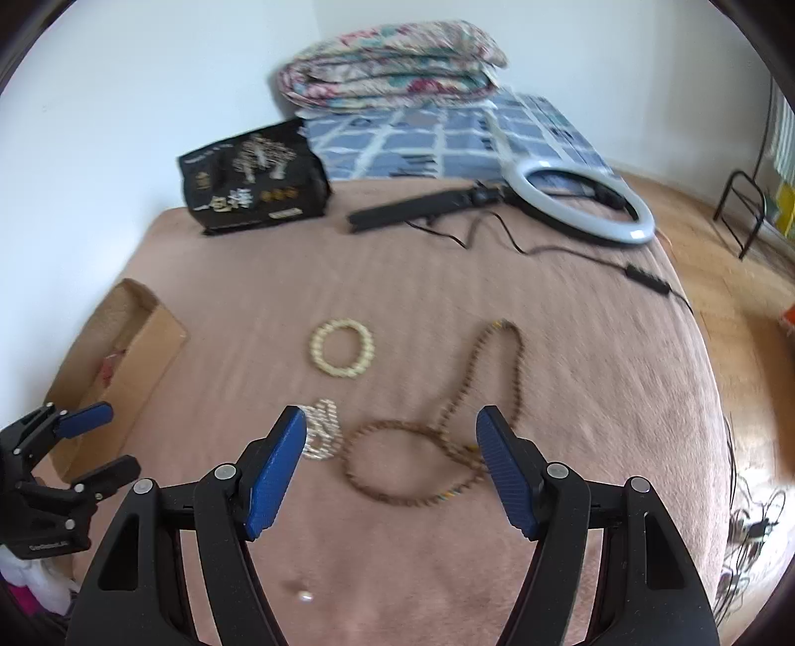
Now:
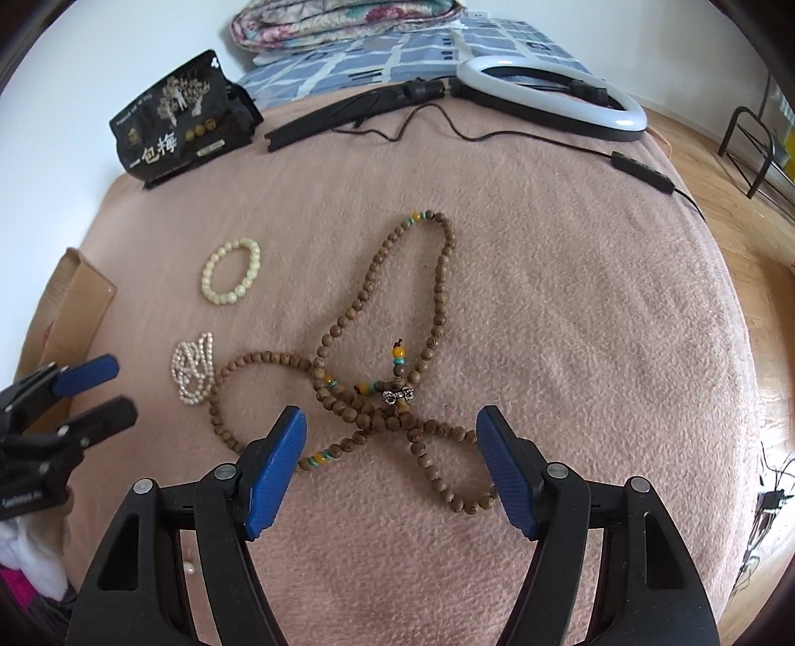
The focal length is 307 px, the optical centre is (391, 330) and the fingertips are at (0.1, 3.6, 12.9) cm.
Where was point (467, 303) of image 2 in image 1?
[533, 390]
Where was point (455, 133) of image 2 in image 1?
[513, 246]
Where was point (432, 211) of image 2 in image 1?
[506, 320]
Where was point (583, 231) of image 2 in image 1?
[604, 337]
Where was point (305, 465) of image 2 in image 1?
[436, 500]
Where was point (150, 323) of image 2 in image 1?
[247, 379]
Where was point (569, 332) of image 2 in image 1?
[594, 408]
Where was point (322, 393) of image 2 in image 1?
[450, 451]
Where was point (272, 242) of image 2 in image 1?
[378, 328]
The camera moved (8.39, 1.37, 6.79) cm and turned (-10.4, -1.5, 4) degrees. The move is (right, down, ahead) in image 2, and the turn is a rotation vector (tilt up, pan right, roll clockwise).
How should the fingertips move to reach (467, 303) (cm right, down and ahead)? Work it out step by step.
Same point in image 1: (533, 390)
Lens distortion: too large to triangulate
Depth: about 16.1 cm
Right of the camera = (x - centre x) * depth / focal length = (467 - 391) * 16.1 / 307 = 4.0 cm
Down from the camera = (y - centre y) * depth / focal length = (303 - 330) * 16.1 / 307 = -1.4 cm
From the fingertips = (right, down, depth) - fingertips = (4.0, -1.4, 16.1) - (0.1, 3.6, 12.9) = (3.9, -5.0, 3.2) cm
Between the fingers? no
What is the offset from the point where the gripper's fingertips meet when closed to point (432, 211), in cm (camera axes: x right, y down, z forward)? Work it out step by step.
Same point in image 1: (506, 320)
Lens distortion: too large to triangulate
Depth: about 18.6 cm
Right of the camera: about 2.7 cm
Down from the camera: about -7.7 cm
From the fingertips = (right, down, depth) - fingertips = (2.7, -7.7, 18.6) - (0.1, 3.6, 12.9) = (2.6, -11.3, 5.7) cm
Between the fingers? no
